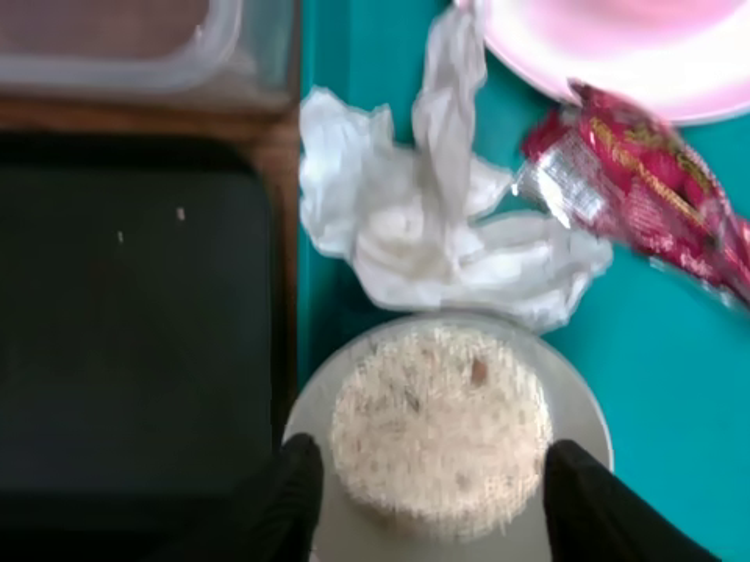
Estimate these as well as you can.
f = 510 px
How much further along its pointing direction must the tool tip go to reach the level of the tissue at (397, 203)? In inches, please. 3.8
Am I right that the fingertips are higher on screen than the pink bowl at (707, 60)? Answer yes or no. no
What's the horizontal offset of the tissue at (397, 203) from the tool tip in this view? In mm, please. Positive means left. 13
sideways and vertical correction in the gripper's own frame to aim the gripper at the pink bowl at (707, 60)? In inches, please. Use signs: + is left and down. [-4.1, -2.5]
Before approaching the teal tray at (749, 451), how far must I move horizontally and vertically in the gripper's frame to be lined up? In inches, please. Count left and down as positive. [-5.7, 3.9]
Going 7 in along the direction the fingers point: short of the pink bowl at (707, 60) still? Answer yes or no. no
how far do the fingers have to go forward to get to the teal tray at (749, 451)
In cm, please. 10.3
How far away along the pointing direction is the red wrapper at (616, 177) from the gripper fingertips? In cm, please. 12.0
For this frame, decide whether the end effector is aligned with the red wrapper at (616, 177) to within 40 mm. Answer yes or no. no
